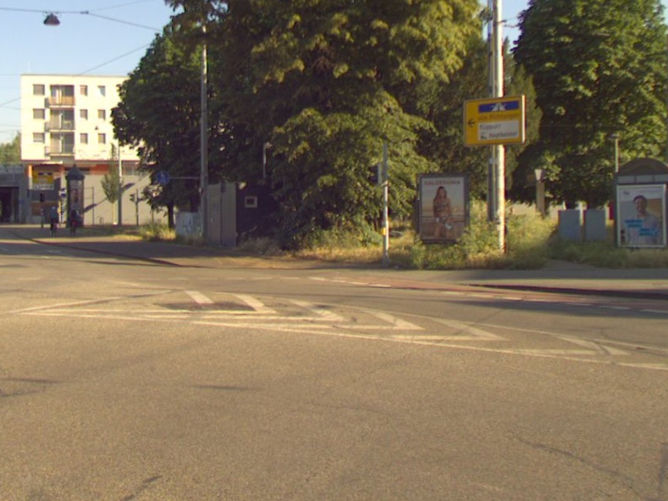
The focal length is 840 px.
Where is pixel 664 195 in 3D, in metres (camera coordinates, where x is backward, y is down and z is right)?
(-27.42, -1.66, 9.75)

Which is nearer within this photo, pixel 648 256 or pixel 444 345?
pixel 444 345

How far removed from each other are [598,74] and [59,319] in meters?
37.7

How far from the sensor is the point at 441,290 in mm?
19314

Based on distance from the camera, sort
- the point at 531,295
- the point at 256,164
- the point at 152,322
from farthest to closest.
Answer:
the point at 256,164 > the point at 531,295 > the point at 152,322

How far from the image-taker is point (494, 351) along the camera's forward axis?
31.2 ft

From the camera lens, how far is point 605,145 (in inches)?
1774

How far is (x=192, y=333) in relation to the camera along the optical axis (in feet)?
31.5

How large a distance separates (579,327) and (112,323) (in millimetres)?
6108

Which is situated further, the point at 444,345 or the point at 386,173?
the point at 386,173

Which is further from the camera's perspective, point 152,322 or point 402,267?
point 402,267

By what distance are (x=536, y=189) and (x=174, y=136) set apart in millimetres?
21281

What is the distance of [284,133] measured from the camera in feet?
90.8

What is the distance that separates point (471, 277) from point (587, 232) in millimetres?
14975

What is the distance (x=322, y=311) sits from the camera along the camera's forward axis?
1262cm

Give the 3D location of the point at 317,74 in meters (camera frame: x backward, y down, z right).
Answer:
(-29.66, -5.98, -0.63)

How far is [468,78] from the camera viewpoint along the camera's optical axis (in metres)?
33.5

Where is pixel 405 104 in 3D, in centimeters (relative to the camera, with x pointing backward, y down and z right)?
(-3264, -537, 264)

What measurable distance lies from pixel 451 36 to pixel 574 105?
18.4 meters

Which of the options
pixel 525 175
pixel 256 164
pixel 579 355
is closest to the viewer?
pixel 579 355

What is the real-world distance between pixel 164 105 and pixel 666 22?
28.0 m

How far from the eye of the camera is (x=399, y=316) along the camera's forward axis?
12.4m

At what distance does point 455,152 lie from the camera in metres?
30.8
